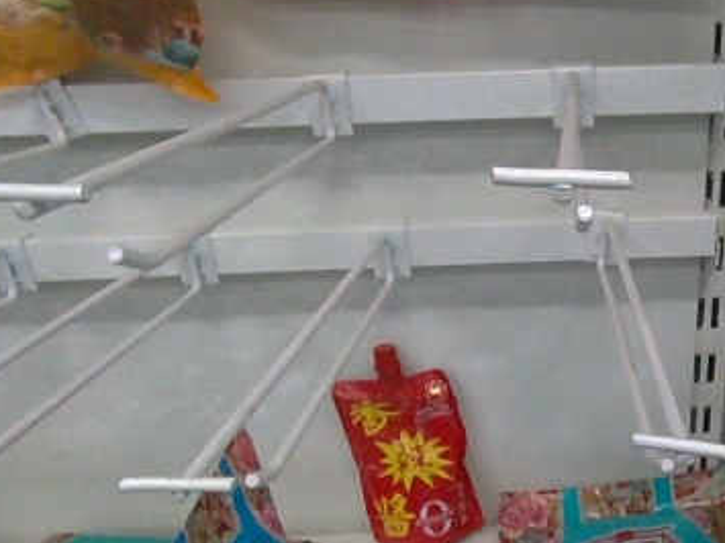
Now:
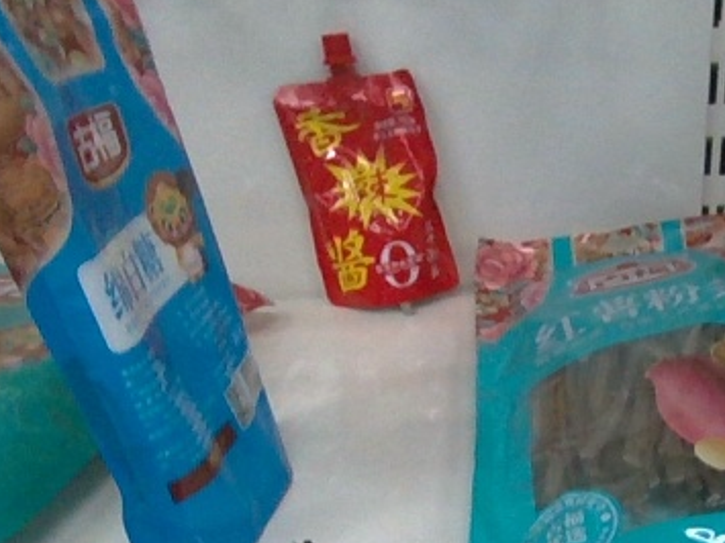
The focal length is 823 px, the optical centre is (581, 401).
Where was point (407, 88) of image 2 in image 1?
[442, 383]
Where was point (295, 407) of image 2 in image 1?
out of view
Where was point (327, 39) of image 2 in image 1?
[377, 352]
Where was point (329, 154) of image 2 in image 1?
[378, 433]
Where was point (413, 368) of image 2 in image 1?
out of view
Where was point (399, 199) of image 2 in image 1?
[435, 466]
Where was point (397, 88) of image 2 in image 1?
[433, 384]
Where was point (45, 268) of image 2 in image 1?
out of view
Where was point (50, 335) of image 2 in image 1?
out of view
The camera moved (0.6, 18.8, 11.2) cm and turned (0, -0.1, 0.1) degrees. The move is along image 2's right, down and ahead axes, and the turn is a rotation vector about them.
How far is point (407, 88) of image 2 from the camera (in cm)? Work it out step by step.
In image 1: (442, 383)
Lens distortion: small
Corrected for the turn = (442, 383) rotated by (0, 0.1, -0.1) degrees = (443, 383)
Parallax in y = 383 − 88 = 295 px
Pixels from centre = 383 − 401 = -18 px
Depth = (focal length × move down − pixels from centre × move ahead) ÷ parallax = (823 × 18.8 − (-18) × 11.2) ÷ 295 = (15472.4 − (-201.6)) ÷ 295 = 15674 ÷ 295 = 53.1 cm
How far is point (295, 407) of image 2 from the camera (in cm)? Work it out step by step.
In image 1: out of view, so can't triangulate
Estimated depth ≈ 45.9 cm
